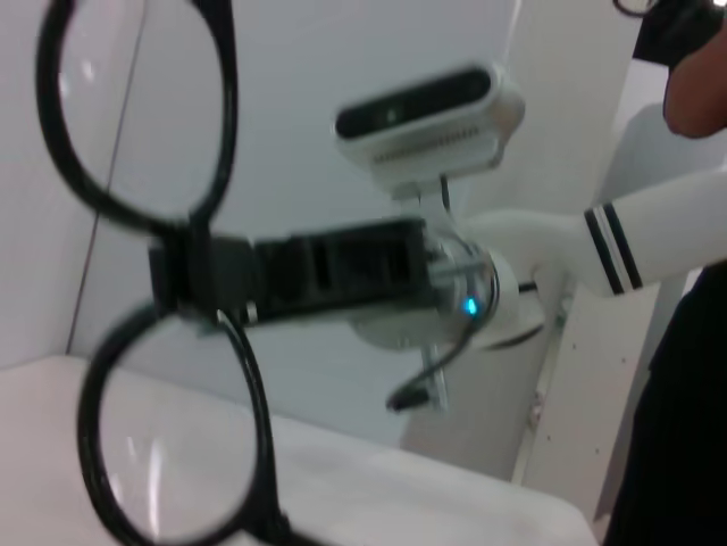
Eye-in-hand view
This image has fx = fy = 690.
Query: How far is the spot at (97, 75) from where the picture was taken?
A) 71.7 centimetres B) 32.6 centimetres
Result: A
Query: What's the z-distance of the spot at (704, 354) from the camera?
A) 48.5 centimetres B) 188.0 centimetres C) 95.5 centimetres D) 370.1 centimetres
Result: C
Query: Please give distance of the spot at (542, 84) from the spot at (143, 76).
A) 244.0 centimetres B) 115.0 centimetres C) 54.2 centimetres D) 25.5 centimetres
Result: B
